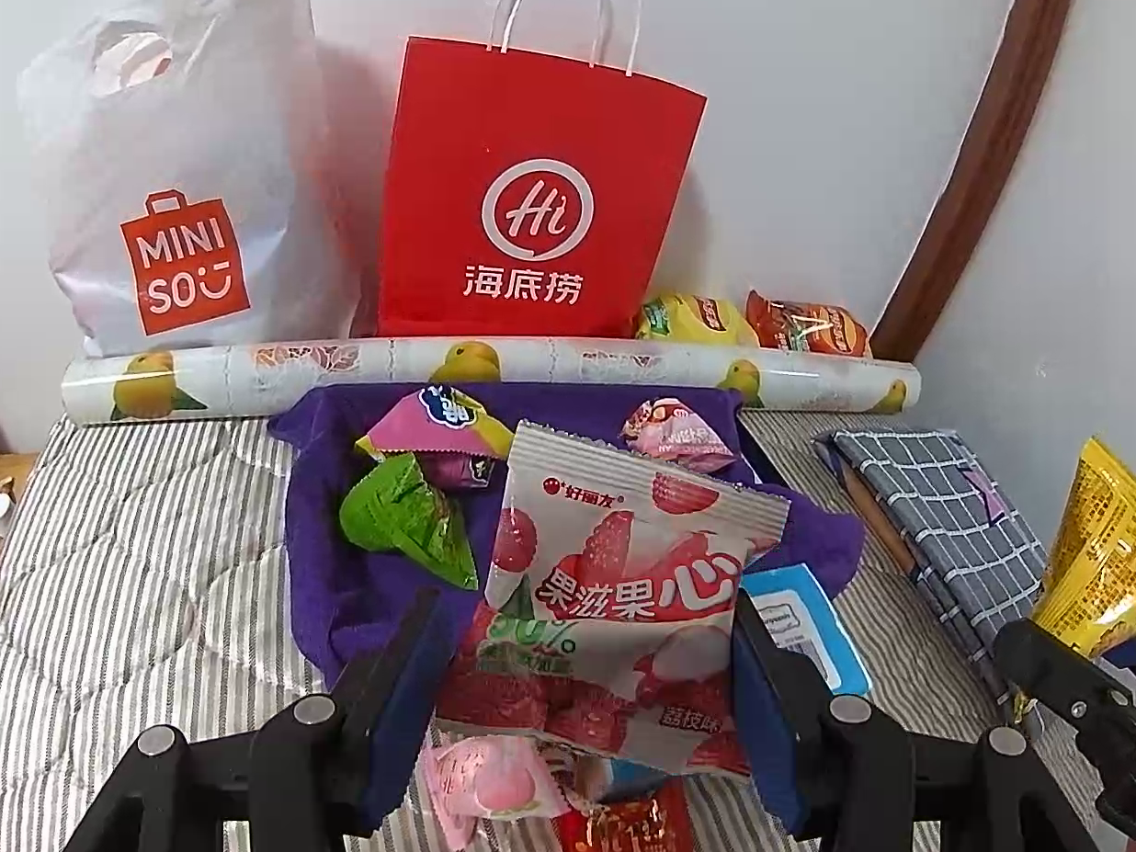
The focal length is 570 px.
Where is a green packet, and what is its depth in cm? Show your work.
Pixel: (388, 512)
Edges: (363, 477), (455, 585)
Size in the image = √((455 − 363)² + (585 − 477)²) = 142 px
Actual size ≈ 7.9 cm
Depth = focal length × actual size / size in the image = 570 × 7.9 / 142 = 31.7 cm
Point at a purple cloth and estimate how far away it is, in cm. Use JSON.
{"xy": [347, 595], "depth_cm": 25.7}
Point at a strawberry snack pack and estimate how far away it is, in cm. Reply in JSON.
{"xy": [597, 644], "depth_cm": 10.5}
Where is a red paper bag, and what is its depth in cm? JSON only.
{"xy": [536, 171], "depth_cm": 36.8}
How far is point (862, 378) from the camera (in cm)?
56.3
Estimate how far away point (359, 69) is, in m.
0.355
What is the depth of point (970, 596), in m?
0.353
